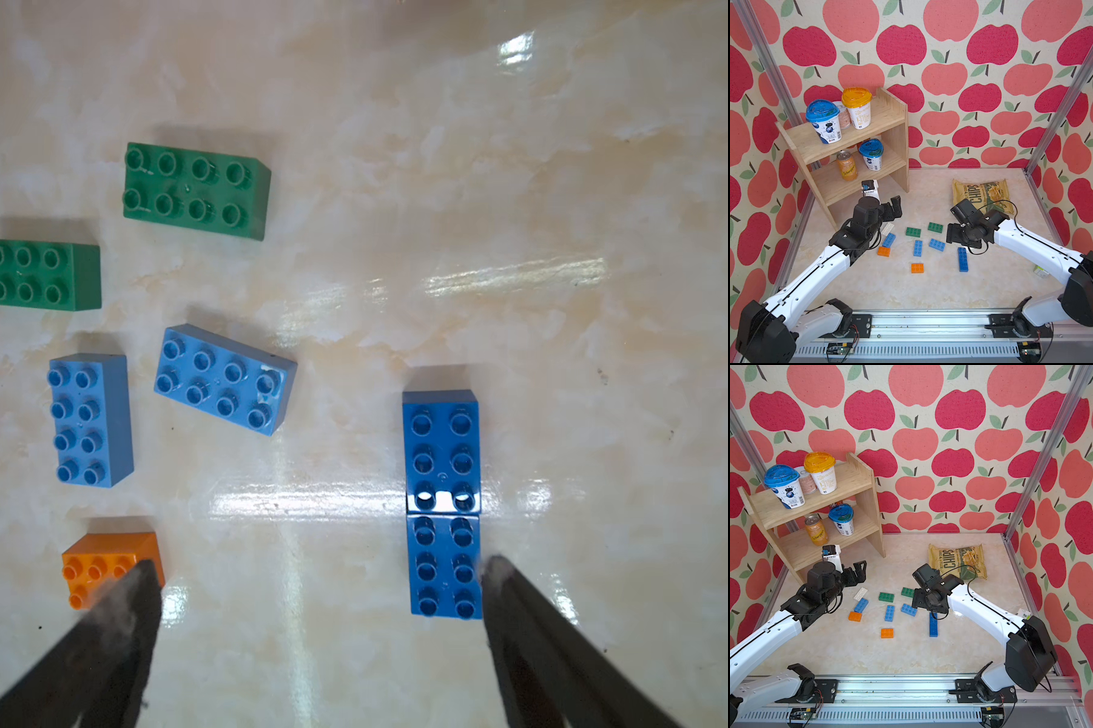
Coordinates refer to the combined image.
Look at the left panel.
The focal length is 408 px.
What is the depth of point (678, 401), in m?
0.17
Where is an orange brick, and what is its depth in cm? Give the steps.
Pixel: (103, 559)
Edges: (63, 577), (159, 553)
Size in the image = √((159 - 63)² + (577 - 553)²) = 99 px
Actual size ≈ 5.3 cm
Depth = focal length × actual size / size in the image = 408 × 5.3 / 99 = 21.8 cm
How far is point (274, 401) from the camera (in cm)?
19.1
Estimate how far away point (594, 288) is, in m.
0.18
